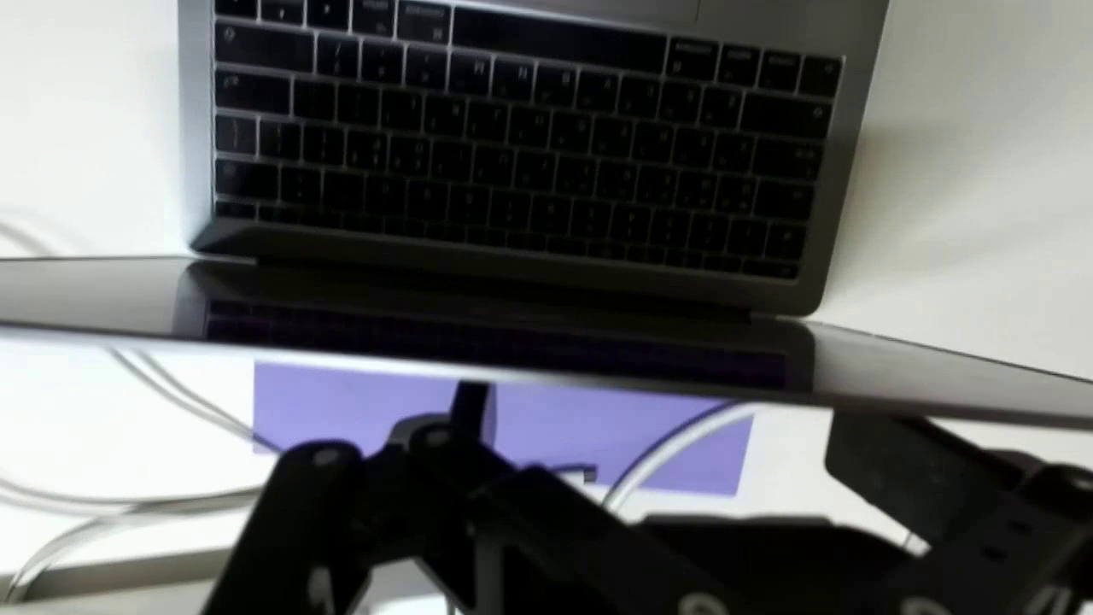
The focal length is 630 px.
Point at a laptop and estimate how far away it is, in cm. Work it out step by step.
Position in the image: (570, 146)
Edges: (184, 157), (852, 157)
Span in pixels = 852 - 184 = 668 px
Actual span ~ 30.0 cm
Depth = focal length * actual span / span in pixels = 630 * 30.0 / 668 = 28.3 cm
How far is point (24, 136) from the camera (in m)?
0.273
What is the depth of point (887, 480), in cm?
13.3
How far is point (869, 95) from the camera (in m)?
0.292
